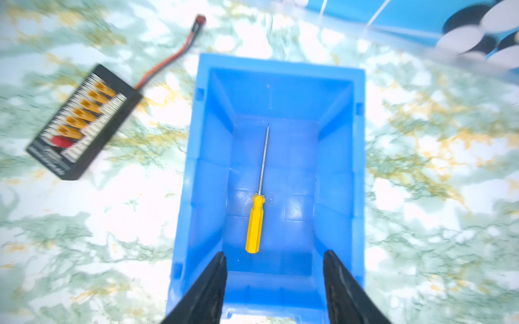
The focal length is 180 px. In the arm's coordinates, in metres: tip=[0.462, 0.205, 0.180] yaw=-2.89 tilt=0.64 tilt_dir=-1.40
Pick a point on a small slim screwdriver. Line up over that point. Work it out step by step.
Small slim screwdriver: at (257, 213)
Spot straight below the gripper: (257, 222)
Gap right in the image ≈ 0.000 m
Gap up in the image ≈ 0.010 m
Image right, in the arm's axes = (cos(yaw), sin(yaw)) = (cos(-2.89), sin(-2.89)) = (-0.969, -0.249)
Image up, in the arm's axes = (-sin(yaw), cos(yaw)) = (0.249, -0.969)
Move = gap right × image right + gap up × image up = 0.000 × (-0.969, -0.249) + 0.010 × (0.249, -0.969) = (0.002, -0.010) m
Target = tip + move = (0.462, 0.205) + (0.002, -0.010) = (0.464, 0.195) m
Length of the move = √(0.002² + (-0.010)²) = 0.010 m
Lined up to begin with (within 0.02 m)? 0.010 < 0.02, so yes
